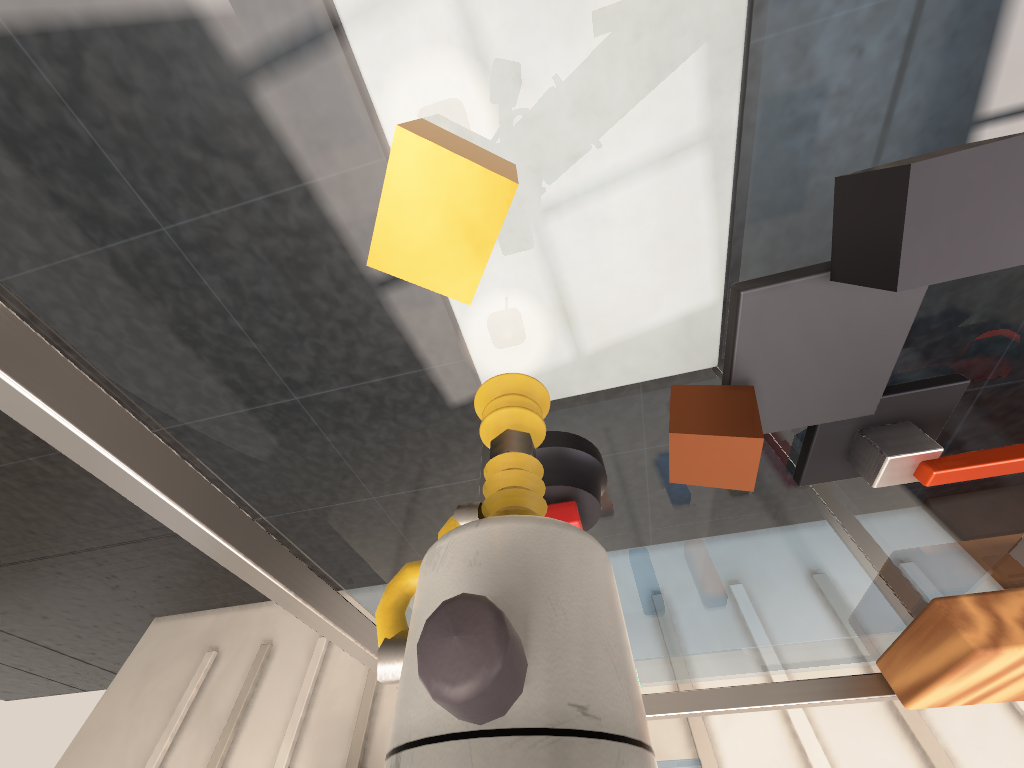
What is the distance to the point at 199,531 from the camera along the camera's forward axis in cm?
28.6

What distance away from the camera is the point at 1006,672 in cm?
44.8

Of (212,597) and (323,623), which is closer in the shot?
(323,623)

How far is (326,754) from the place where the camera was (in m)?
1.64

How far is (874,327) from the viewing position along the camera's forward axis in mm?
220

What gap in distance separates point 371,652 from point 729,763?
163.6 cm

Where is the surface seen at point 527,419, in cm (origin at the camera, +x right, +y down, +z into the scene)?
(0.4, 1.0, 10.9)

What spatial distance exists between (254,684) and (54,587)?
4.502 feet

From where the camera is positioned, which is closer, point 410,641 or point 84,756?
point 410,641

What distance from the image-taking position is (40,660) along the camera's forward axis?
2.83 m

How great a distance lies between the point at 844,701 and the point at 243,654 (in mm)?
2677

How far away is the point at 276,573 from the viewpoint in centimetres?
33.7

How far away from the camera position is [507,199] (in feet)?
0.46

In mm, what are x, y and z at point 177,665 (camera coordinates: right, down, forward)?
(-1874, 1577, 2131)

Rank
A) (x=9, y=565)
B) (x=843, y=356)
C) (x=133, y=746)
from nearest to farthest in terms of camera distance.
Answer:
1. (x=843, y=356)
2. (x=133, y=746)
3. (x=9, y=565)

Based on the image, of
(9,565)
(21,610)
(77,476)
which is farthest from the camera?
(21,610)

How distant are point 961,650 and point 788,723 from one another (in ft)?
4.58

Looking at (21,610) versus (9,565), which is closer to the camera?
(9,565)

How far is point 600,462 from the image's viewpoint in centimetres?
28.2

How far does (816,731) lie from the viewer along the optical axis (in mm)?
1336

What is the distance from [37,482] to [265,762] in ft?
5.11

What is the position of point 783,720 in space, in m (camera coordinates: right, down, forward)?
(0.983, 1.219, 1.377)

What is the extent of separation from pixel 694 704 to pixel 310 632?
219.5cm
